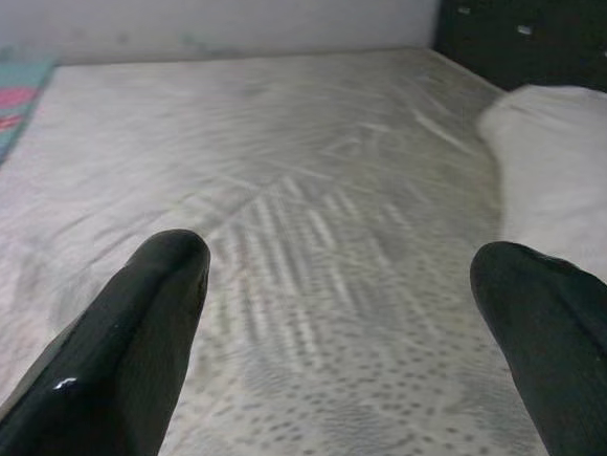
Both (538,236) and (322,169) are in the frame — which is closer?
(538,236)

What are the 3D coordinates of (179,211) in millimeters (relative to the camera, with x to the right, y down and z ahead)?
(-201, -27, 696)

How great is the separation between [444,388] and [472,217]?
342 millimetres

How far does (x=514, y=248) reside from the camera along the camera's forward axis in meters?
0.093

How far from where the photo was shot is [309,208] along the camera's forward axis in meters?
0.713

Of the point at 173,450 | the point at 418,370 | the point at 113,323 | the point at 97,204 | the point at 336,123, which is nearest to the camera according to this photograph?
the point at 113,323

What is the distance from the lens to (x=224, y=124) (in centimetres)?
95.4

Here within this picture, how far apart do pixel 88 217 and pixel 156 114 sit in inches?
15.21

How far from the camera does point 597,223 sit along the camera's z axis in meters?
0.506

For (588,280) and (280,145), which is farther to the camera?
(280,145)

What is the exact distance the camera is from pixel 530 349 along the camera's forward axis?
0.080m

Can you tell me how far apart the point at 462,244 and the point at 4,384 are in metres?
0.605

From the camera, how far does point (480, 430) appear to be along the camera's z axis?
0.423 meters

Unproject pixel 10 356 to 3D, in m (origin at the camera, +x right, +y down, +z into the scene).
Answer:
(-0.322, 0.142, 0.476)

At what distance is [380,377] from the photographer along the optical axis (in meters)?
0.466

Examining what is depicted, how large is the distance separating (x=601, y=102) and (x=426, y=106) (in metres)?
0.404

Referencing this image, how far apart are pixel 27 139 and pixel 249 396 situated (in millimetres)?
736

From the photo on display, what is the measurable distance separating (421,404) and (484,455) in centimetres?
7.2

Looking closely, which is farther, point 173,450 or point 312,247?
point 312,247

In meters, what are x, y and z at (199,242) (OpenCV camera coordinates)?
(-0.024, 0.003, 0.100)

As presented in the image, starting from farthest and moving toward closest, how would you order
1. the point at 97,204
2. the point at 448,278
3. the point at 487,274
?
the point at 97,204 > the point at 448,278 > the point at 487,274

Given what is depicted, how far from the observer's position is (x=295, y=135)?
923 mm

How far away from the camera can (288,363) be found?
0.477 meters
